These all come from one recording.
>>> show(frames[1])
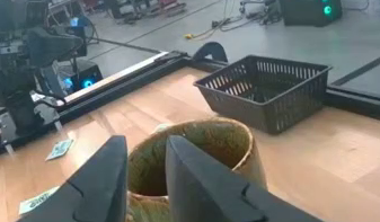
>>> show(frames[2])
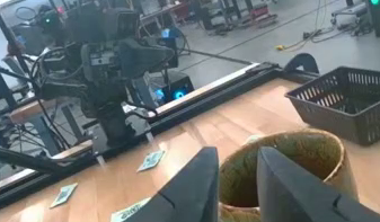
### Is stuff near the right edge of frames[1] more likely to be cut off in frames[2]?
yes

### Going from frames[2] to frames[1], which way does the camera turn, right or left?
right

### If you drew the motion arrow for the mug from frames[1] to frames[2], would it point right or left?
right

